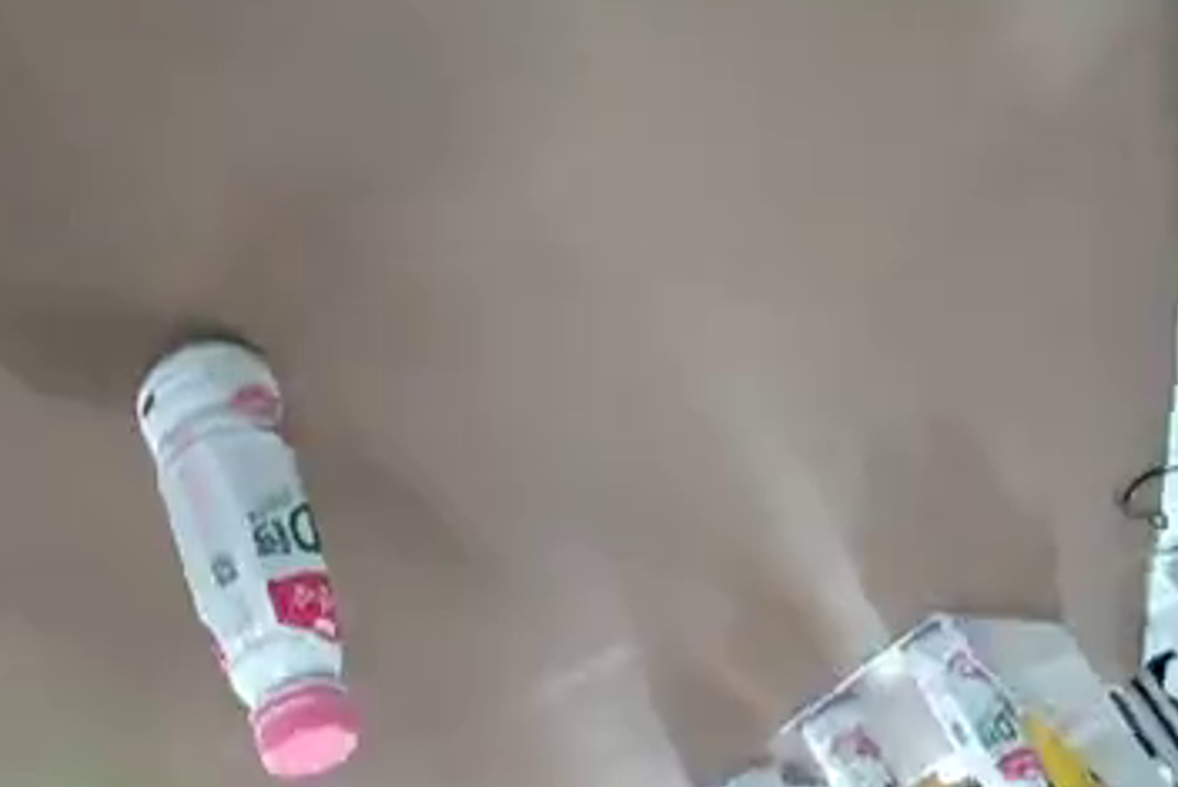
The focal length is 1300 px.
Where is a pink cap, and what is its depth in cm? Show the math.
Location: (306, 728)
Edge pixels: (256, 730), (356, 730)
Size in the image = 356 - 256 = 100 px
Physical size ≈ 4.0 cm
Depth = focal length · physical size / size in the image = 1300 · 4.0 / 100 = 52.0 cm
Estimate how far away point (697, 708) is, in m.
1.179
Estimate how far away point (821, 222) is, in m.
0.670
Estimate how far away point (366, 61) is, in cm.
50.3
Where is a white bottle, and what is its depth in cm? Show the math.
Location: (209, 400)
Edge pixels: (186, 578), (318, 541)
Size in the image = √((318 - 186)² + (578 - 541)²) = 137 px
Physical size ≈ 5.7 cm
Depth = focal length · physical size / size in the image = 1300 · 5.7 / 137 = 54.1 cm
